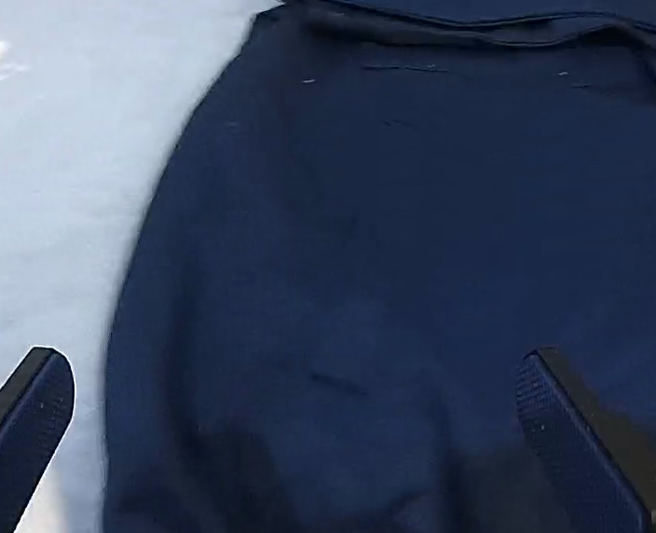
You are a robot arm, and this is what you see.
Relative to the camera, the spot at 647,61 sits at a depth of 11 in.
The range from the camera to the spot at 608,20 is 12 in.
In the real scene, the spot at 316,532 and the spot at 189,378 are separated by 3 in, point to point.
Between the spot at 445,161 and the spot at 579,489, the greater distance from the camera belongs to the spot at 445,161.
